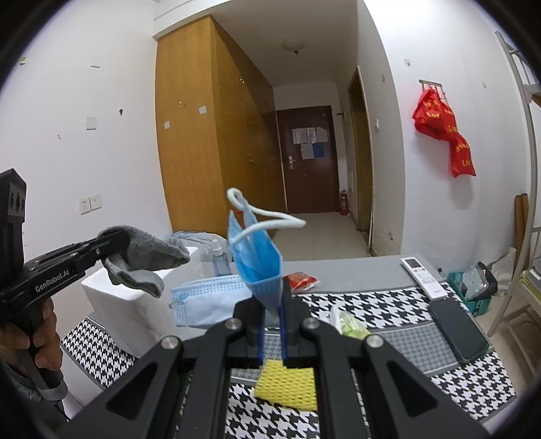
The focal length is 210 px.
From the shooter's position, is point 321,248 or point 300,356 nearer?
point 300,356

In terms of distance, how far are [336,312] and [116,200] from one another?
1.457 meters

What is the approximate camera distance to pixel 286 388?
0.215 metres

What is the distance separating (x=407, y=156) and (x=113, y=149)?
1.954m

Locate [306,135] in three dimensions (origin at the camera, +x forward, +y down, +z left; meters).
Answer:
(3.545, -1.765, -0.662)

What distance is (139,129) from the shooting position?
1256mm

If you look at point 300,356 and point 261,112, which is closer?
point 300,356

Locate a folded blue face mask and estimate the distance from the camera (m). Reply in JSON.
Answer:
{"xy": [257, 257], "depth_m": 0.091}

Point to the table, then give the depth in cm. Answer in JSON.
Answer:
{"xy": [389, 304], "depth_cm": 36.0}

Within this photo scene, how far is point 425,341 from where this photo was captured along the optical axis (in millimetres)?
241

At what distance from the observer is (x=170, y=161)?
1.522m

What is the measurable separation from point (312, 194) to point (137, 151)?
3.180m

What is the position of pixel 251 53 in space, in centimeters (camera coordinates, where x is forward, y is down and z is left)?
(194.9, -227.9, 25.8)

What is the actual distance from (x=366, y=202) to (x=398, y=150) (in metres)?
1.549

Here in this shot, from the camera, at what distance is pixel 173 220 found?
170.2 cm

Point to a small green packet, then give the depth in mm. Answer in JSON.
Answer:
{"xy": [352, 326], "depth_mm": 291}

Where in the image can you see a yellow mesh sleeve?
[287, 385]

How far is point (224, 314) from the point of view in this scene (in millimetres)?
151

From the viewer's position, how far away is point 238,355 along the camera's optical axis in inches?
2.56

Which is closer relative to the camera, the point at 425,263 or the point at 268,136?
the point at 425,263

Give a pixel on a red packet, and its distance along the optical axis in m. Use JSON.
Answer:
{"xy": [301, 280], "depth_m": 0.461}

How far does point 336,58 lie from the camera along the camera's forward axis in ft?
6.849
